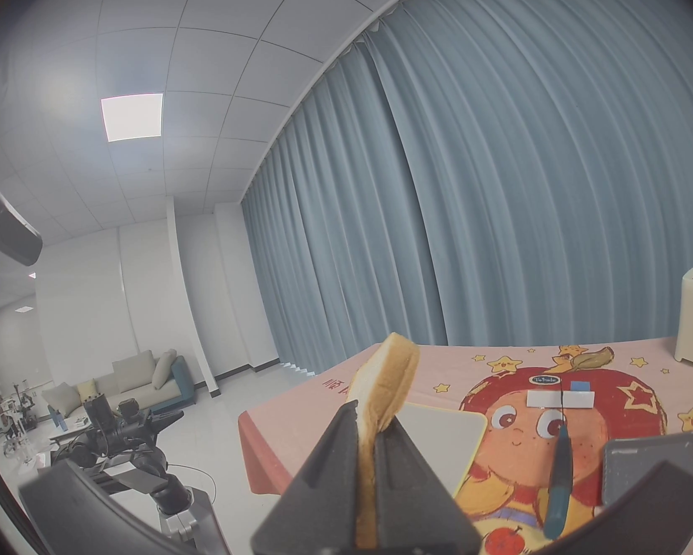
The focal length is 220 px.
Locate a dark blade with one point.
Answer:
(558, 471)

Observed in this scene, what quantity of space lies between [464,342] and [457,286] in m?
0.31

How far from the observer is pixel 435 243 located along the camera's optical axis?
3.485 feet

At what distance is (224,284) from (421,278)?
131.24 inches

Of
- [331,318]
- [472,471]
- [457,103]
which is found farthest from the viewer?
[331,318]

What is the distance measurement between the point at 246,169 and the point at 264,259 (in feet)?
4.22

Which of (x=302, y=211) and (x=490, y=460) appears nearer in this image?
(x=490, y=460)

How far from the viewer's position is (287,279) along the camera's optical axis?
8.377 feet

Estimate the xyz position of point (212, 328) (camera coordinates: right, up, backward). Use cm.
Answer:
(-217.6, -79.0, -316.4)

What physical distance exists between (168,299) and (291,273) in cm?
210.7

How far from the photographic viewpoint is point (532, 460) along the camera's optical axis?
0.507 feet

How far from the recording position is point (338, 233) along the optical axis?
1.73 metres

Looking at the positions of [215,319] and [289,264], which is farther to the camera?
[215,319]

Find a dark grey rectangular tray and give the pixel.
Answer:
(651, 460)

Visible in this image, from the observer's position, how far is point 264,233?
2890 mm

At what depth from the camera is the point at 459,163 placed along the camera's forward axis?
92.5cm

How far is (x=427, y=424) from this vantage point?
1.009 feet

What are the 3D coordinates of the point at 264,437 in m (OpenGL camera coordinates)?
(-0.183, -0.337, -0.380)

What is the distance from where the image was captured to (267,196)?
2.65 metres
